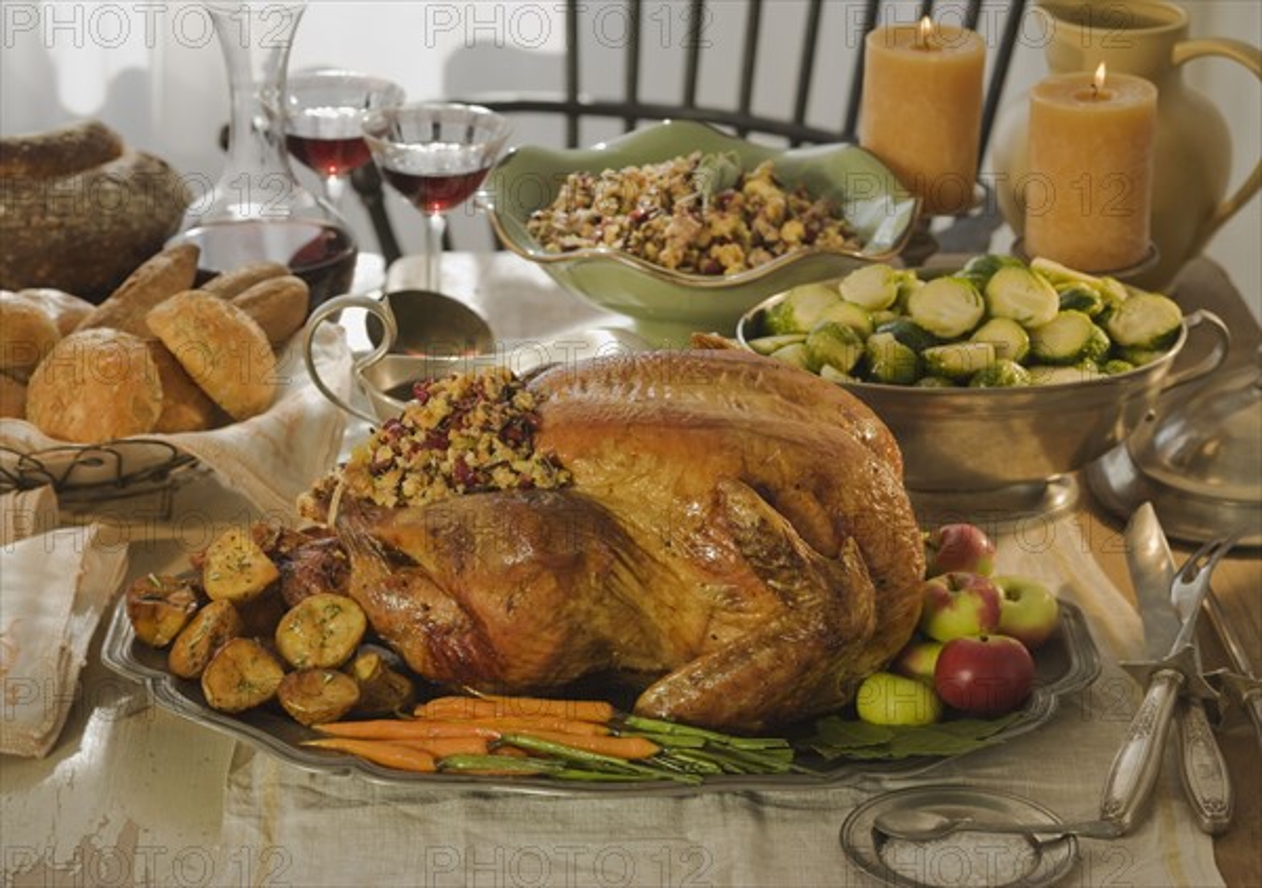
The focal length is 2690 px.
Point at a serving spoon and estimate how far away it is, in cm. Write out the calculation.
Location: (972, 825)
Endpoints: (873, 823), (1122, 832)
Span in the image = √((1122 - 873)² + (832 - 823)²) = 249 px
True span ≈ 12.7 cm
Distance = focal length × true span / span in the image = 2690 × 12.7 / 249 = 137.2 cm
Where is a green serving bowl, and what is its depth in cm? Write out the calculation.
Location: (699, 293)
Endpoints: (497, 230), (913, 222)
Span in the image = √((913 - 497)² + (230 - 222)²) = 416 px
True span ≈ 29.8 cm
Distance = focal length × true span / span in the image = 2690 × 29.8 / 416 = 192.7 cm
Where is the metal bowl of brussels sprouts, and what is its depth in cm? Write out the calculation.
Location: (989, 365)
Endpoints: (741, 344), (1208, 373)
Span in the image = √((1208 - 741)² + (373 - 344)²) = 468 px
True span ≈ 29.7 cm
Distance = focal length × true span / span in the image = 2690 × 29.7 / 468 = 170.7 cm
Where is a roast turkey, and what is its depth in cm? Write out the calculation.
Location: (663, 546)
Endpoints: (352, 579), (916, 525)
Span in the image = √((916 - 352)² + (579 - 525)²) = 567 px
True span ≈ 30.2 cm
Distance = focal length × true span / span in the image = 2690 × 30.2 / 567 = 143.3 cm
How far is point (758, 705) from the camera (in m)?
1.421
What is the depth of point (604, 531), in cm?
143.3
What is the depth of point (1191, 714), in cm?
146.0
